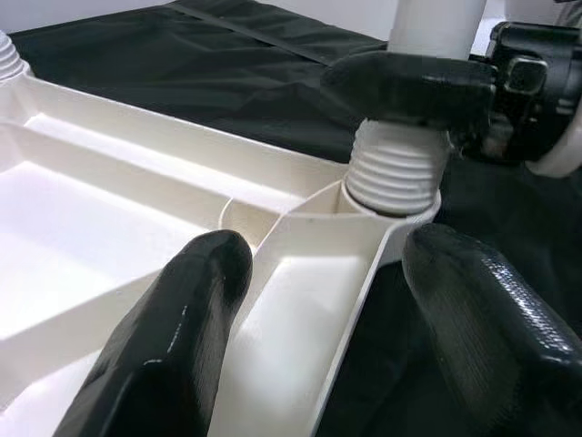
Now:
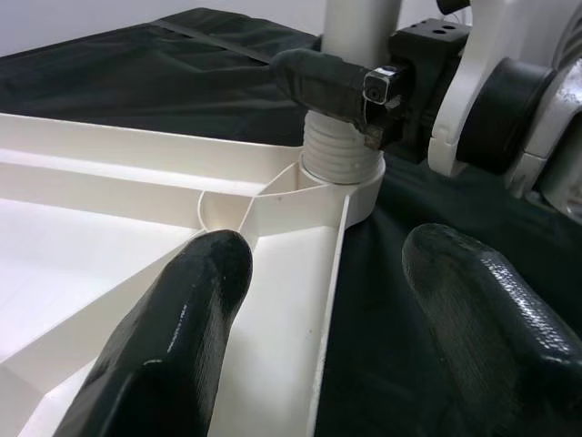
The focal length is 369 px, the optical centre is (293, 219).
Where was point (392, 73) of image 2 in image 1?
moved
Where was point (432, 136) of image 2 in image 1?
moved
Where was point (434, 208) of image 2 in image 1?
hidden
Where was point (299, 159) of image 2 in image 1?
moved
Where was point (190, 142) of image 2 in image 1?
moved
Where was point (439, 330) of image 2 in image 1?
on the gripper
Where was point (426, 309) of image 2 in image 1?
on the gripper
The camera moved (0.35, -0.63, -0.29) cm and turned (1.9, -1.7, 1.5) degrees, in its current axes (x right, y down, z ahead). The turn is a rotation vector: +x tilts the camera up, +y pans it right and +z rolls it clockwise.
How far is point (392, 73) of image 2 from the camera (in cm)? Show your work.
In image 1: it moved, so can't triangulate
Depth by eye ≈ 14.4 cm
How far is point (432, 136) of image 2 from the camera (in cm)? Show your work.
In image 1: it moved, so can't triangulate
Depth by eye ≈ 15.0 cm
